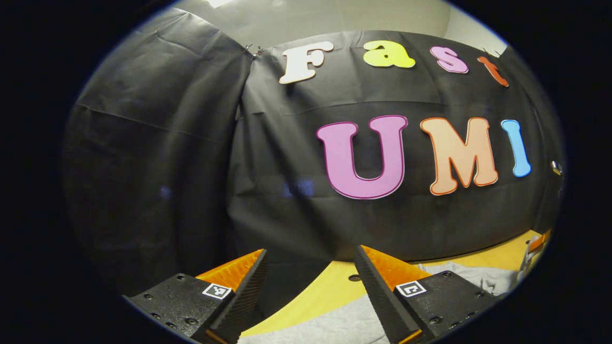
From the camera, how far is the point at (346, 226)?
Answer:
61.1 cm.
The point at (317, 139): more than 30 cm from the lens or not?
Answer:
Yes.
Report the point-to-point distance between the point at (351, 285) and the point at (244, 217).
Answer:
51.5 cm.
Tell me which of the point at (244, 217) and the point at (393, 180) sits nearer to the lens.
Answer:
The point at (393, 180).
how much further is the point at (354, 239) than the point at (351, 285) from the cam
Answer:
16.0 cm.
